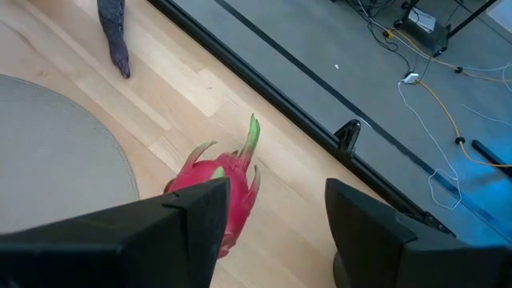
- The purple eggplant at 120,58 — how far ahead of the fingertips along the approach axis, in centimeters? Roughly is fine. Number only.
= 27
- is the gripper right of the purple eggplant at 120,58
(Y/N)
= Y
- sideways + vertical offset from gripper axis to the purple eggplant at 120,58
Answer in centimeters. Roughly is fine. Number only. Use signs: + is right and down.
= (-20, -4)
